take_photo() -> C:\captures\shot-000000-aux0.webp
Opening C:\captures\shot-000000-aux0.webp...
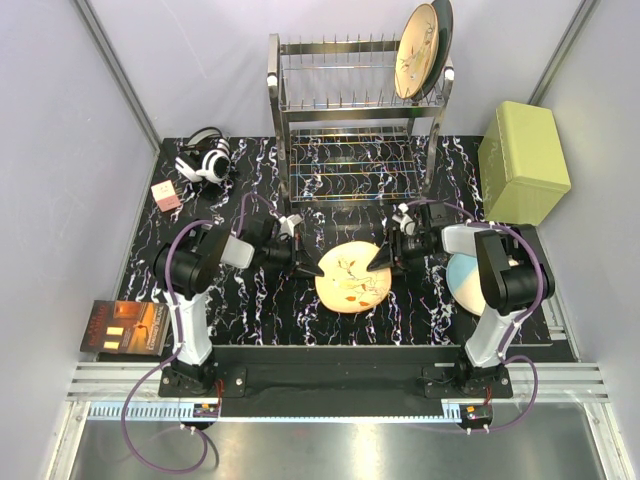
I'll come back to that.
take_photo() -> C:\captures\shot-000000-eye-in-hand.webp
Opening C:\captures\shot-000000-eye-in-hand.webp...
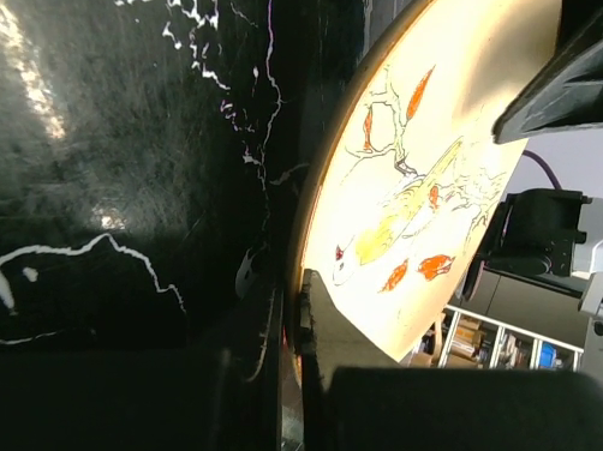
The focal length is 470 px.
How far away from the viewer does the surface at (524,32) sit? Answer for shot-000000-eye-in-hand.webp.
20.2 centimeters.
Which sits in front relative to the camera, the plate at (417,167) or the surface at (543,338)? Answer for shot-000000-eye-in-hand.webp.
The plate at (417,167).
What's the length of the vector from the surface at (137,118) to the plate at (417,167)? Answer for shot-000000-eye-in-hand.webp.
15.2 centimeters.
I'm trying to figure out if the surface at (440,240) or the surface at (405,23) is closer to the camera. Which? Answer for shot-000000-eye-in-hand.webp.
The surface at (405,23).
